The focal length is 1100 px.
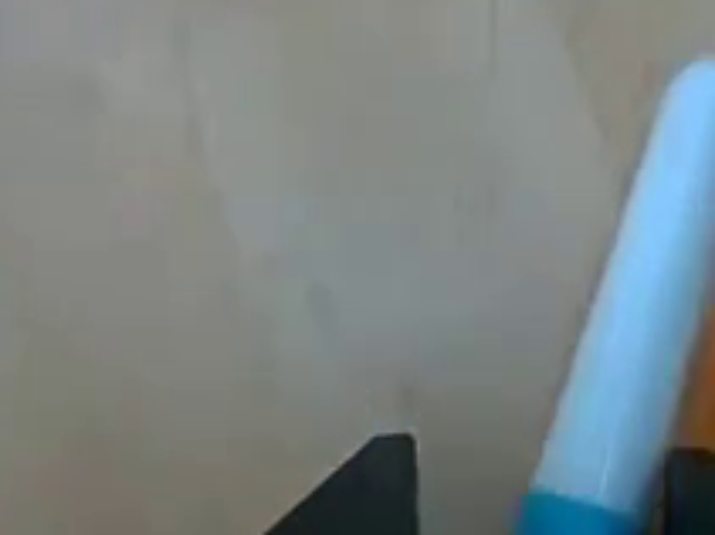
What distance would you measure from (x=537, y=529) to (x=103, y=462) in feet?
0.146

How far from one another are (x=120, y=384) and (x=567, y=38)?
0.203ft

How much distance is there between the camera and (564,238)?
4.70 inches

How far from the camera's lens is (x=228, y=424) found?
115mm

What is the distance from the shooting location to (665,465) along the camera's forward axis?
10.2cm

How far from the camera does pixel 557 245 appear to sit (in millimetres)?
119

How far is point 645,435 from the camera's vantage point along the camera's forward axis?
0.353ft

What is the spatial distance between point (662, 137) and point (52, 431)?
0.071 meters

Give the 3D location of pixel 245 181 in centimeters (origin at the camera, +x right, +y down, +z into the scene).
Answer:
(-1.2, -0.9, 12.0)

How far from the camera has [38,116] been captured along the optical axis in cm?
12.1

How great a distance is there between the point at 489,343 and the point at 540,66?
3.2cm

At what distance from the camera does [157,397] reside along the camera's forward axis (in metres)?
0.115

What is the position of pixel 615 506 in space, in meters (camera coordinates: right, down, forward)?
(0.025, 0.023, 0.105)

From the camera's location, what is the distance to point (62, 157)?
12.0cm

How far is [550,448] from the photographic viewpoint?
110 mm

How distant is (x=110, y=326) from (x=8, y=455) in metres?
0.016

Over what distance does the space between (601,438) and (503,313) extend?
0.060ft

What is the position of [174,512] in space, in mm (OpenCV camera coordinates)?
(-18, 25, 113)
